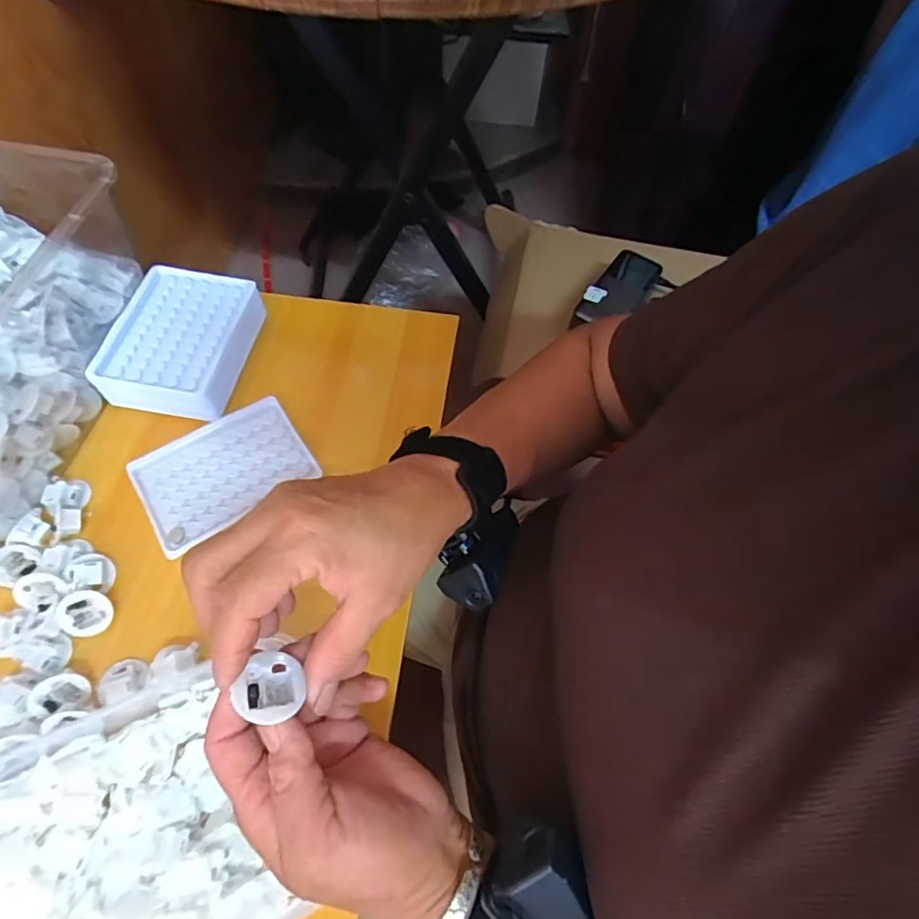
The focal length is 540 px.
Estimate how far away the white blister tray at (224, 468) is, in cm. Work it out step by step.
Edges: (147, 517), (296, 431)
True span ≈ 14.1 cm
Span in pixels = √((296 - 147)² + (517 - 431)²) = 172 px
Distance from the camera = focal length × true span / span in pixels = 540 × 14.1 / 172 = 44.3 cm
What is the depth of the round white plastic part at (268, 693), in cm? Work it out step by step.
Edges: (230, 690), (306, 690)
True span ≈ 3.5 cm
Span in pixels = 306 - 230 = 76 px
Distance from the camera = focal length × true span / span in pixels = 540 × 3.5 / 76 = 24.9 cm
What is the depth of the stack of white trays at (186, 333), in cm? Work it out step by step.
Edges: (207, 273), (145, 411)
True span ≈ 13.4 cm
Span in pixels = √((207 - 145)² + (411 - 273)²) = 151 px
Distance from the camera = focal length × true span / span in pixels = 540 × 13.4 / 151 = 47.9 cm
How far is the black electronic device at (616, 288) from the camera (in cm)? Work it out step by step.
Edges: (640, 255), (573, 326)
True span ≈ 11.0 cm
Span in pixels = √((640 - 573)² + (326 - 255)²) = 98 px
Distance from the camera = focal length × true span / span in pixels = 540 × 11.0 / 98 = 60.6 cm
